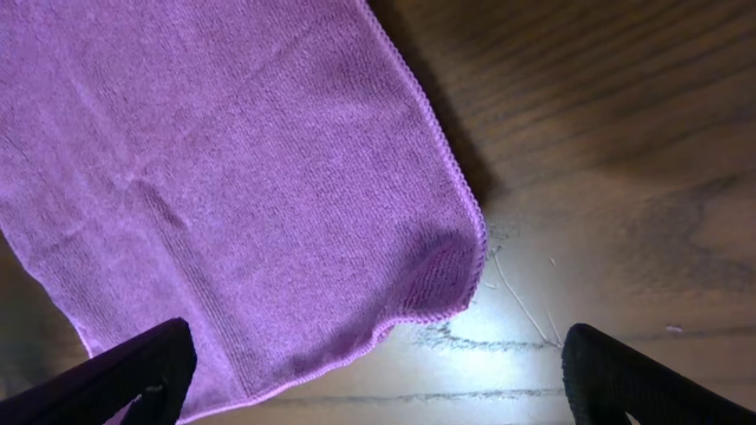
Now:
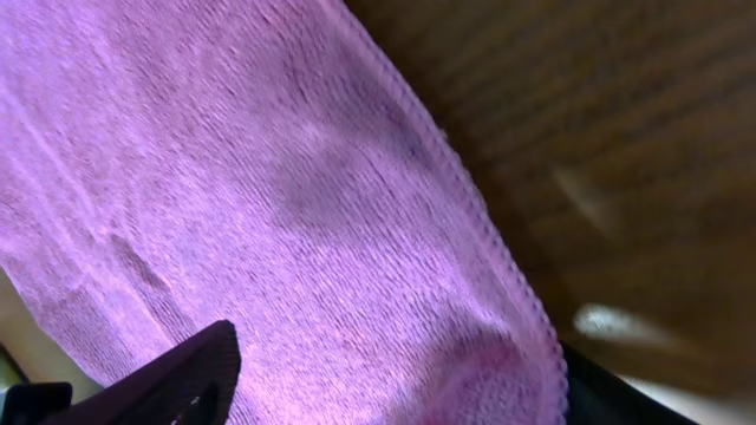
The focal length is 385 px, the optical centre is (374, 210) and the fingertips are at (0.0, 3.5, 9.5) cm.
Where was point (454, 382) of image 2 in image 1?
[413, 275]
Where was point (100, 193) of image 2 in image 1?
[142, 144]
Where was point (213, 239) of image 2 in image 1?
[246, 182]
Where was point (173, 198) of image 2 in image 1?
[218, 150]
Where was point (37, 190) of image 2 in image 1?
[59, 140]
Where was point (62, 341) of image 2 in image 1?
[49, 282]
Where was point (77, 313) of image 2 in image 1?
[69, 257]
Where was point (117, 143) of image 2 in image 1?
[175, 105]
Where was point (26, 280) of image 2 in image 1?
[17, 224]
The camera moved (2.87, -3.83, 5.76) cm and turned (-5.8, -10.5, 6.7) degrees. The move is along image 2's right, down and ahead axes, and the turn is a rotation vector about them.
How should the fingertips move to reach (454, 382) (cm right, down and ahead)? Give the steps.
Match in image 1: (413, 275)
Lens distortion: small
Without the rotation = (413, 275) rotated by (5.8, 10.5, -6.7) degrees = (491, 228)
Disparity in y = 228 − 382 = -154 px
Pixels from centre = 228 − 210 = 18 px
Depth = (focal length × move down − pixels from centre × move ahead) / disparity = (385 × (-3.83) − 18 × 5.76) / (-154) = (-1474.55 − 103.68) / (-154) = -1578.23 / (-154) = 10.2 cm
Right of the camera = (x − centre x) × depth / focal length = (454 − 374) × 10.2 / 385 = 2.1 cm
Down from the camera = (y − centre y) × depth / focal length = (382 − 210) × 10.2 / 385 = 4.6 cm
From the fingertips = (right, down, depth) − fingertips = (2.1, 4.6, 10.2) − (0.0, 3.5, 9.5) = (2.1, 1.1, 0.7) cm
Between the fingers? maybe
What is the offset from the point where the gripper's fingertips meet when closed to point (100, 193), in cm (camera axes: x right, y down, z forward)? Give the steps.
Match in image 1: (142, 144)
Lens distortion: small
Without the rotation = (142, 144) rotated by (5.8, 10.5, -6.7) degrees = (219, 133)
Disparity in x = 219 − 100 = 119 px
Pixels from centre = 219 − 374 = -155 px
Depth = (focal length × move right − pixels from centre × move ahead) / disparity = (385 × 2.87 − (-155) × 5.76) / 119 = (1104.95 − (-892.8)) / 119 = 1997.75 / 119 = 16.8 cm
Right of the camera = (x − centre x) × depth / focal length = (100 − 374) × 16.8 / 385 = -12.0 cm
Down from the camera = (y − centre y) × depth / focal length = (193 − 210) × 16.8 / 385 = -0.7 cm
From the fingertips = (right, down, depth) − fingertips = (-12.0, -0.7, 16.8) − (0.0, 3.5, 9.5) = (-12.0, -4.2, 7.3) cm
Between the fingers? no
